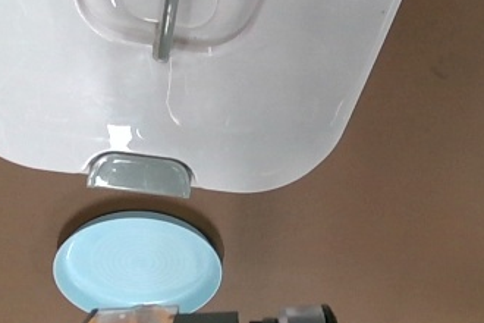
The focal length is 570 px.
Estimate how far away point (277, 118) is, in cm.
34.2
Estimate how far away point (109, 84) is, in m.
0.318
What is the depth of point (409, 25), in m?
0.484
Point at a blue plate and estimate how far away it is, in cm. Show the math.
Location: (131, 259)
Edge pixels: (55, 260), (220, 262)
Size in pixels = sqrt((220 - 55)^2 + (262 - 260)^2) = 165 px
True size: about 18.3 cm
Depth = focal length * true size / size in pixels = 570 * 18.3 / 165 = 63.2 cm
